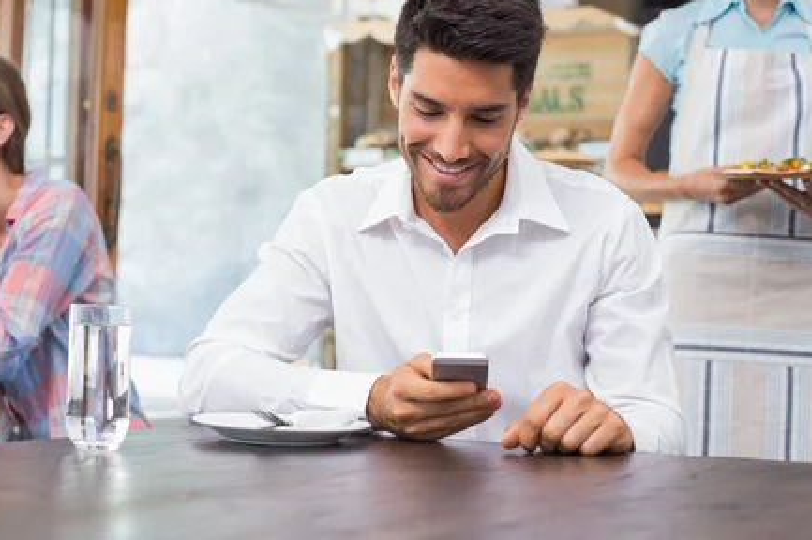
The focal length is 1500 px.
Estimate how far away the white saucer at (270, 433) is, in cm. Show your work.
Opposite edges: (196, 425), (371, 425)
Real size ~ 19.2 cm
Size in pixels = 371 - 196 = 175 px
Depth = focal length * real size / size in pixels = 1500 * 19.2 / 175 = 164.6 cm
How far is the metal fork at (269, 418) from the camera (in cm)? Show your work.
Opposite edges: (255, 409), (287, 426)
Real size ~ 4.1 cm
Size in pixels = sqrt((287 - 255)**2 + (426 - 409)**2) = 36 px
Depth = focal length * real size / size in pixels = 1500 * 4.1 / 36 = 170.8 cm
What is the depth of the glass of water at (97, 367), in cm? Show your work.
Opposite edges: (98, 303), (97, 449)
Real size ~ 15.5 cm
Size in pixels = sqrt((98 - 97)**2 + (449 - 303)**2) = 146 px
Depth = focal length * real size / size in pixels = 1500 * 15.5 / 146 = 159.2 cm
